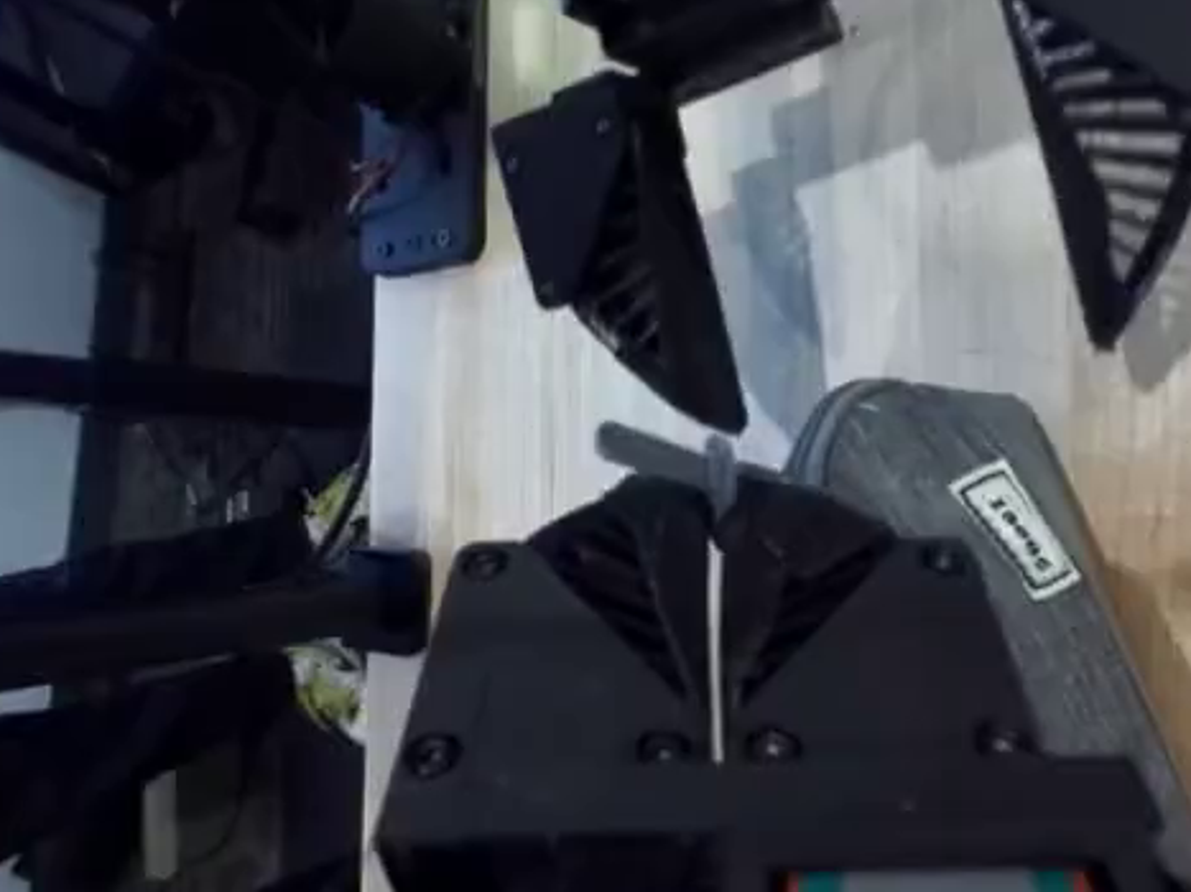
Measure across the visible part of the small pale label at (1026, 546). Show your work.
Physical span ≈ 3.6 cm
Edges: (975, 469), (1057, 592)
Span in the image = √((1057 - 975)² + (592 - 469)²) = 148 px
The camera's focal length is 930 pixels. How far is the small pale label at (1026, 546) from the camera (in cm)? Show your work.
Distance = focal length · physical span / span in the image = 930 · 3.6 / 148 = 22.6 cm
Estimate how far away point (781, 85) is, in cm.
34.3
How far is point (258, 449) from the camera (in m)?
1.842
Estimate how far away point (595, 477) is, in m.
0.373
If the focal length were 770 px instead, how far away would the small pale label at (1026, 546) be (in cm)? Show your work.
Distance = focal length · physical span / span in the image = 770 · 3.6 / 148 = 18.7 cm
